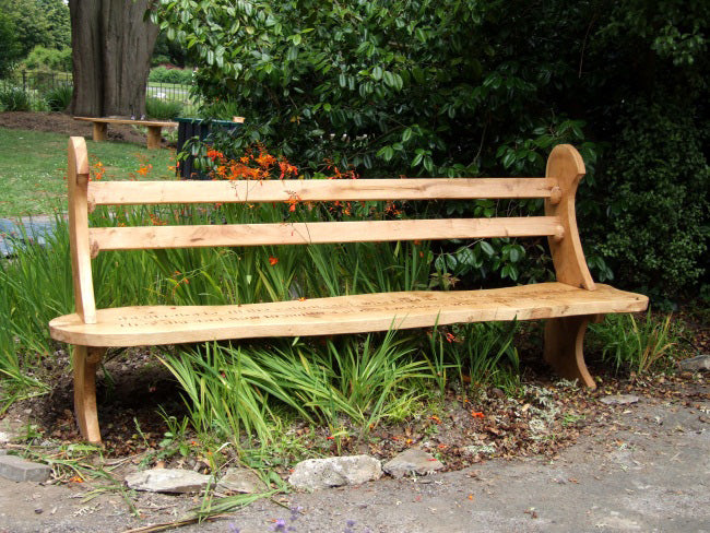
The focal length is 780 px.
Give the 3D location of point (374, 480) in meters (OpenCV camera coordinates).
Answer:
(0.07, 0.79, 2.87)

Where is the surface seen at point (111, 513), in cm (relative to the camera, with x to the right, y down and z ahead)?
(-79, 80, 252)

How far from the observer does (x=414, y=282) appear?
3.88m

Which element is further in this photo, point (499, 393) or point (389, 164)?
point (389, 164)

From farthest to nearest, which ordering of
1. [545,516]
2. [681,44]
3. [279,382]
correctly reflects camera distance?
[681,44], [279,382], [545,516]

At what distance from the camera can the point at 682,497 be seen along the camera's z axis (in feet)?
9.22

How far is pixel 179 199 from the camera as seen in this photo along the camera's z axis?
3.16m

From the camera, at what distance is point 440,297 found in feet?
11.7

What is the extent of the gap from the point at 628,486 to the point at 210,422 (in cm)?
159

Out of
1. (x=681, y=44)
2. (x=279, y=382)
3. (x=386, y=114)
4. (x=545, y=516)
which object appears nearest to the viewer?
(x=545, y=516)

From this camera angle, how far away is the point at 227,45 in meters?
4.50

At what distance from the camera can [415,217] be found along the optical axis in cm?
457

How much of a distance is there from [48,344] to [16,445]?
0.85 metres

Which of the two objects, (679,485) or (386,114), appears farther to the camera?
(386,114)

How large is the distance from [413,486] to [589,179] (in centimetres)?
231

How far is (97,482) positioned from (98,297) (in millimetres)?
1129

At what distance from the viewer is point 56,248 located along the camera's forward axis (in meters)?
3.82

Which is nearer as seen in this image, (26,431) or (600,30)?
(26,431)

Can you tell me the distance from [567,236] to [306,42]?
2019mm

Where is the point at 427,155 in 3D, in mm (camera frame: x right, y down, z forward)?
(411, -627, 4391)

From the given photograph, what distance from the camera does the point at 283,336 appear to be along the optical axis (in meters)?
3.21

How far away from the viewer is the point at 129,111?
49.1 ft

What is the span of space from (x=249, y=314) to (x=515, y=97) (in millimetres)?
2269
